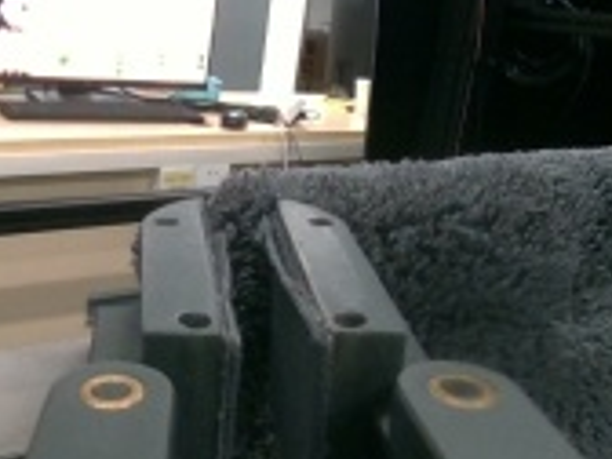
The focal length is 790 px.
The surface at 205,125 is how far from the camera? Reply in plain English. The distance from the camera to the surface at 205,125 is 1.66 meters.
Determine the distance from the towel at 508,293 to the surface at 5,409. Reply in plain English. The distance from the towel at 508,293 to the surface at 5,409 is 1.84 meters.
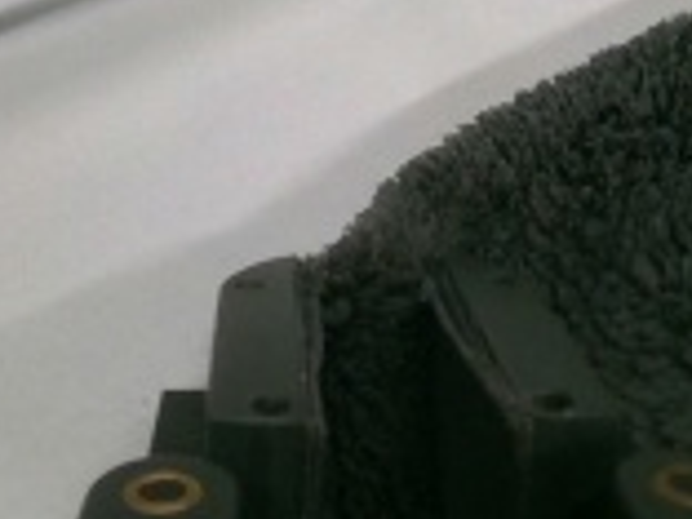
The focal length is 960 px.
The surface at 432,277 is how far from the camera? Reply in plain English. The distance from the camera to the surface at 432,277 is 0.09 meters.
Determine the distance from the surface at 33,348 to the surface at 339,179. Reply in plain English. The distance from the surface at 33,348 to the surface at 339,179 is 0.05 meters.
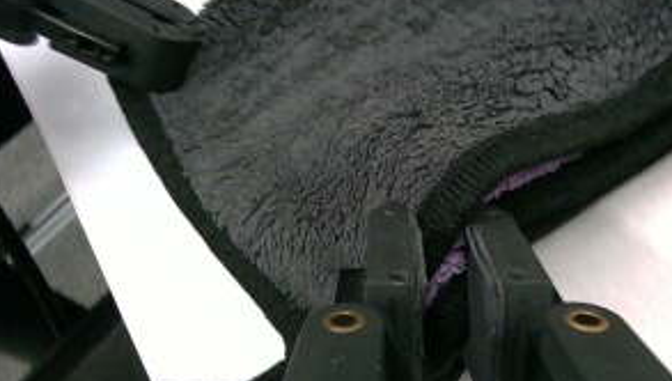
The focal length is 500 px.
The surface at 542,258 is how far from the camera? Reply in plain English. The distance from the camera to the surface at 542,258 is 0.11 meters.
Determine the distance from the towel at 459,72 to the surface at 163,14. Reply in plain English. The distance from the towel at 459,72 to the surface at 163,14 is 0.11 meters.
